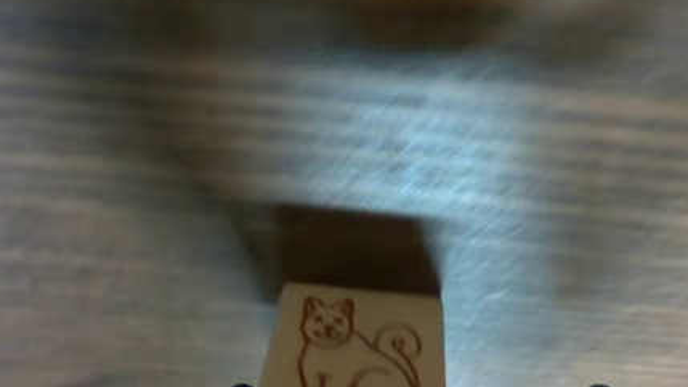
Report the depth value at the spot at (x=603, y=172).
[a] 22.4 cm [b] 15.6 cm [c] 10.9 cm [d] 7.7 cm
d
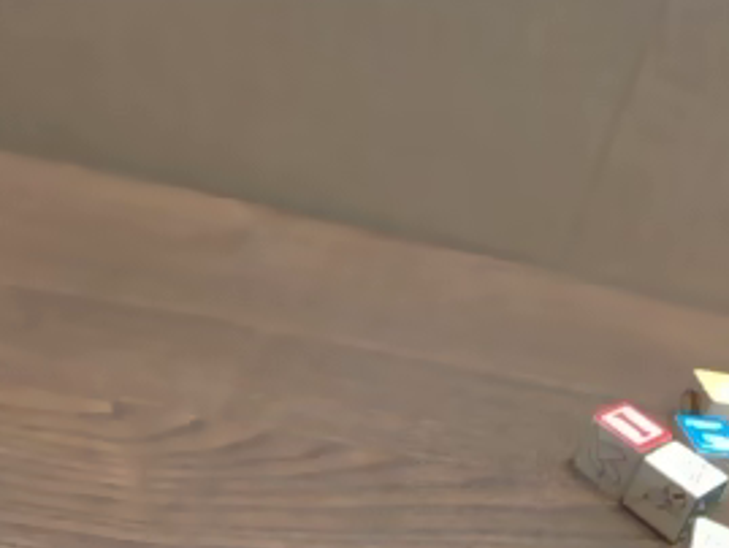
Report the depth value at the spot at (x=12, y=112).
[a] 61.1 cm [b] 8.8 cm [c] 16.8 cm [d] 32.0 cm
a
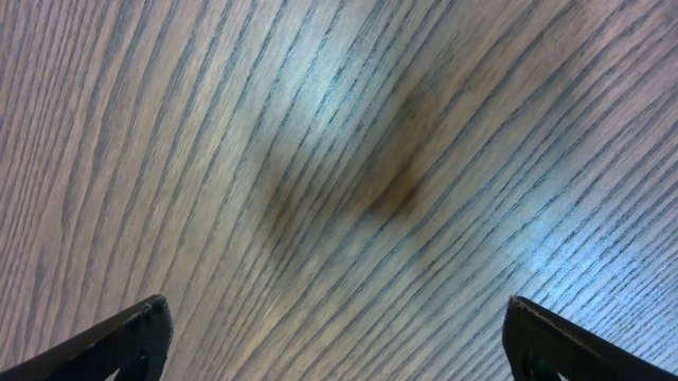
Report the depth value at the spot at (x=626, y=116).
[a] 6.5 cm [b] 12.0 cm [c] 22.3 cm
b
